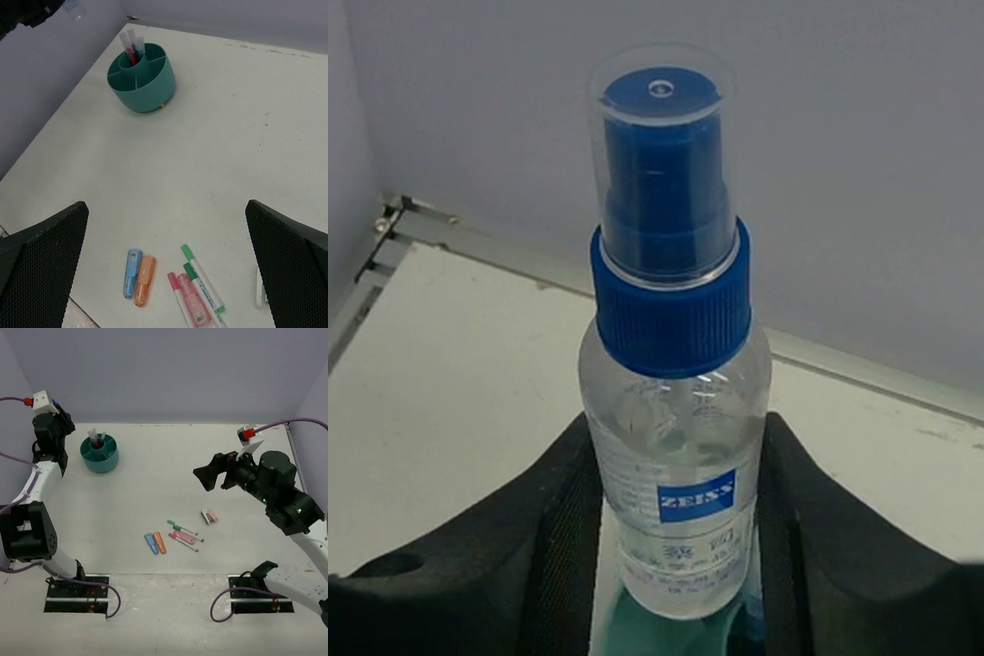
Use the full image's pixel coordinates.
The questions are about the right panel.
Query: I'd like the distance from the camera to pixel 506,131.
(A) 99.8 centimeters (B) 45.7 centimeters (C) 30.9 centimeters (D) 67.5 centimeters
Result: B
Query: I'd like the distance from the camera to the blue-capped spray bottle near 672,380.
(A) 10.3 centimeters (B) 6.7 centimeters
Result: A
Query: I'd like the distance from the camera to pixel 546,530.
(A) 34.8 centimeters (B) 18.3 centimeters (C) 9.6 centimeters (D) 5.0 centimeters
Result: C
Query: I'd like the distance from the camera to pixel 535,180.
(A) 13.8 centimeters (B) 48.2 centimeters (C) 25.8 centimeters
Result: B
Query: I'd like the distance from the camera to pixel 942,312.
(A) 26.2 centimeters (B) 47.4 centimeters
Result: B
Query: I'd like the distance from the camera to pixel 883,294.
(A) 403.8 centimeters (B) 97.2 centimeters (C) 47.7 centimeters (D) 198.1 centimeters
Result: C
